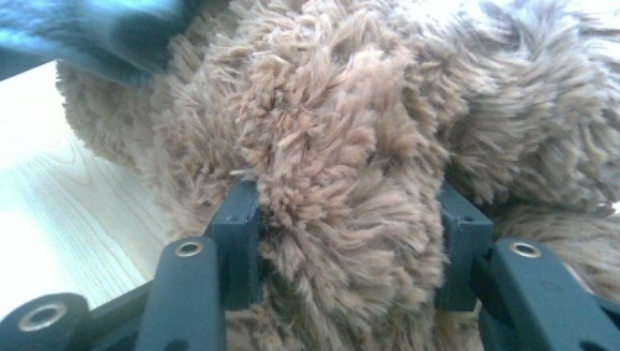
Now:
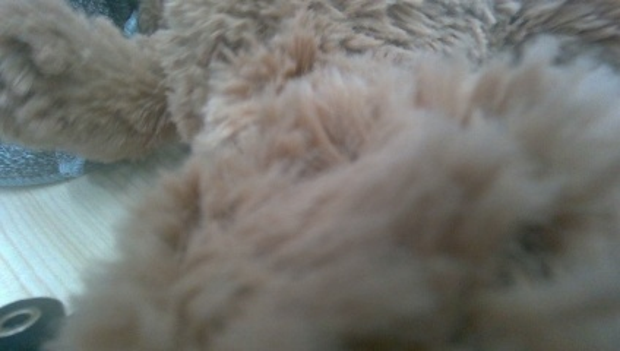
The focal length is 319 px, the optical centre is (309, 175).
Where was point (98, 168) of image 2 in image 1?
hidden
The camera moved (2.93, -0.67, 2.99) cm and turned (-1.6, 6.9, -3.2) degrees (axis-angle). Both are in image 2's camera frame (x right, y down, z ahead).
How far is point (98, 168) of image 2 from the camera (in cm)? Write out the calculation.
Match in image 1: hidden, so can't triangulate
Depth by eye ≈ 17.8 cm
